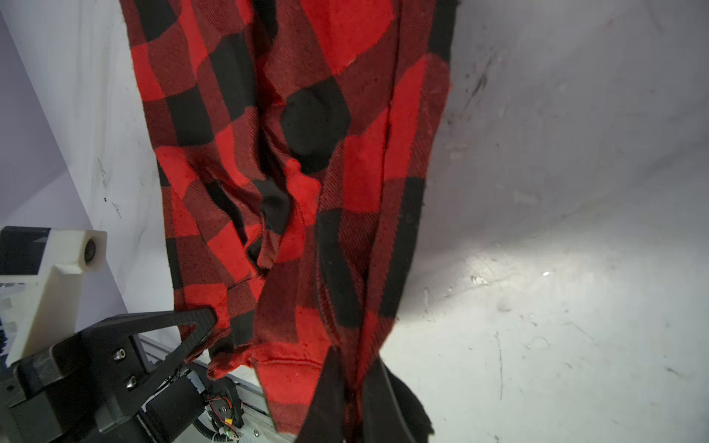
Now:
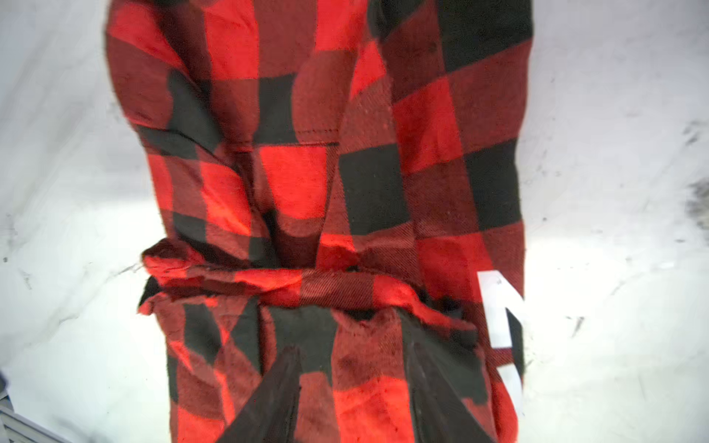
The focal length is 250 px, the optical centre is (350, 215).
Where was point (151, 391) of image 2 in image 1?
hidden
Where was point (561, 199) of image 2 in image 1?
out of view
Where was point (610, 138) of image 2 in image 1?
out of view
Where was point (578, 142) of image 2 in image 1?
out of view
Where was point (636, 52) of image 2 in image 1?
out of view
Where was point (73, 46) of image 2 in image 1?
out of view
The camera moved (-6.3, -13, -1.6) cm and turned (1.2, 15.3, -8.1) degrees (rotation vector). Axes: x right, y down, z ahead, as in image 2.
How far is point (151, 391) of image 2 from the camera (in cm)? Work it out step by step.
Match in image 1: hidden, so can't triangulate
Depth: about 26.5 cm
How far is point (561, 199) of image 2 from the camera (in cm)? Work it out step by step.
Match in image 1: out of view, so can't triangulate
Depth: about 12.0 cm
